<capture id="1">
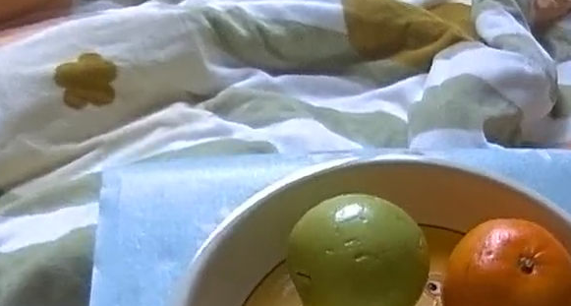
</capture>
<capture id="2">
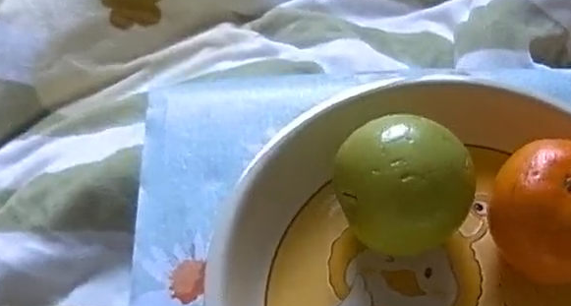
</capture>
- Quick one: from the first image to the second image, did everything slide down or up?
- Up.
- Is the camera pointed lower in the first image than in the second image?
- No.
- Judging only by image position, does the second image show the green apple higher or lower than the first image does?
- Higher.
